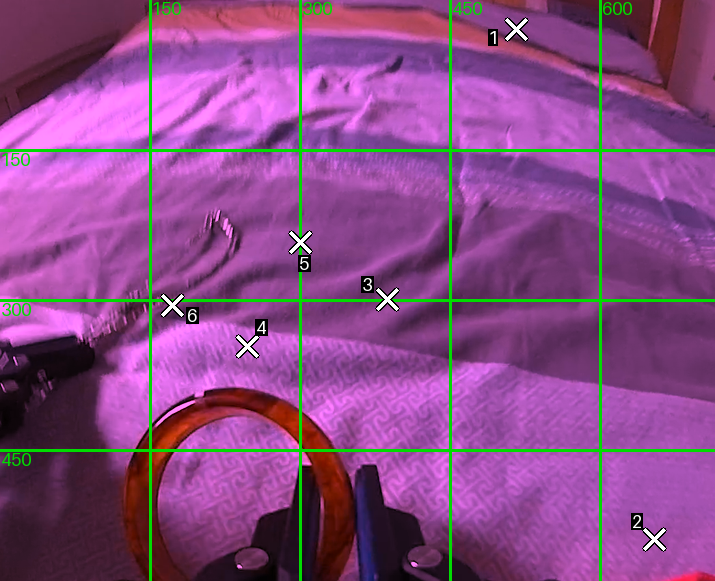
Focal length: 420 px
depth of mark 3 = 21.4 centimetres.
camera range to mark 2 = 11.7 centimetres.
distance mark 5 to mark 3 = 6.9 centimetres.
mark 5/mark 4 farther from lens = Mark 5.
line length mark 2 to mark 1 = 128.3 centimetres.
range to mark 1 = 99.2 centimetres.
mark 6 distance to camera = 21.0 centimetres.
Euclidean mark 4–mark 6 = 5.5 centimetres.
